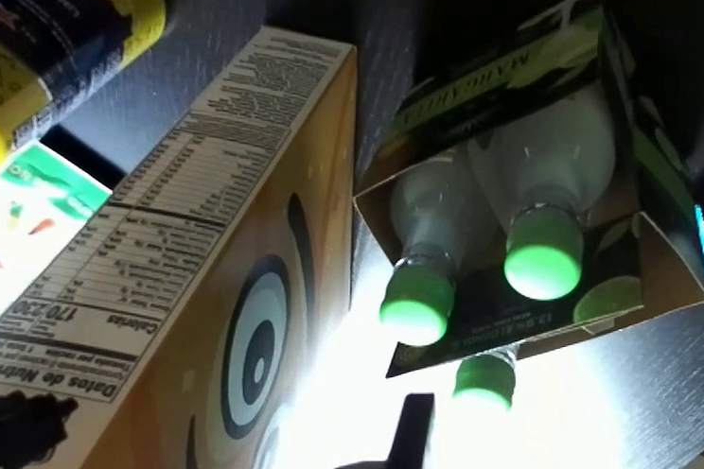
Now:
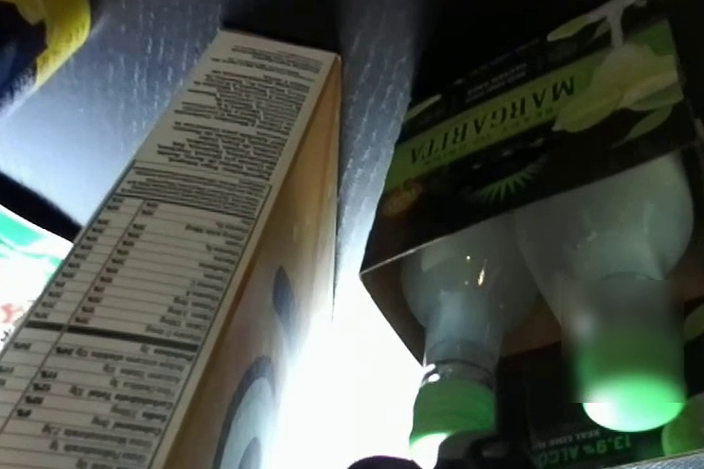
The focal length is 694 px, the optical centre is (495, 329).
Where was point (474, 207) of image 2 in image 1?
[441, 143]
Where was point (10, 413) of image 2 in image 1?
[94, 253]
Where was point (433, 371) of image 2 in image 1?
[405, 263]
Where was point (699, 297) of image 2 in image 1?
[618, 217]
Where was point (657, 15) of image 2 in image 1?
[596, 4]
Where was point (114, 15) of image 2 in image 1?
[184, 15]
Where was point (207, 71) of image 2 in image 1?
[250, 53]
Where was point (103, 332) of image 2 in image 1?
[159, 211]
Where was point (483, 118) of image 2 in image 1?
[459, 87]
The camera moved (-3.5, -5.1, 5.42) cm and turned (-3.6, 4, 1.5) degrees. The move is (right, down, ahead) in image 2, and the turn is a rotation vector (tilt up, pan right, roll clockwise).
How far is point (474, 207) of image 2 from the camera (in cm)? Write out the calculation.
Same point in image 1: (441, 143)
Lens distortion: small
Without the rotation = (441, 143) rotated by (3.6, -4, -1.5) degrees = (385, 96)
Disparity in y = 96 - 207 = -111 px
Pixels from centre = 96 - 329 = -233 px
Depth = (focal length · move down - pixels from centre · move ahead) / disparity = (694 · (-5.1) - (-233) · 5.42) / (-111) = (-3539.4 - (-1262.86)) / (-111) = -2276.54 / (-111) = 20.5 cm
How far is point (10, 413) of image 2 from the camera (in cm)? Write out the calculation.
Same point in image 1: (94, 253)
Lens distortion: small
Without the rotation = (94, 253) rotated by (3.6, -4, -1.5) degrees = (20, 216)
Disparity in y = 216 - 413 = -197 px
Pixels from centre = 216 - 329 = -113 px
Depth = (focal length · move down - pixels from centre · move ahead) / disparity = (694 · (-5.1) - (-113) · 5.42) / (-197) = (-3539.4 - (-612.46)) / (-197) = -2926.94 / (-197) = 14.9 cm
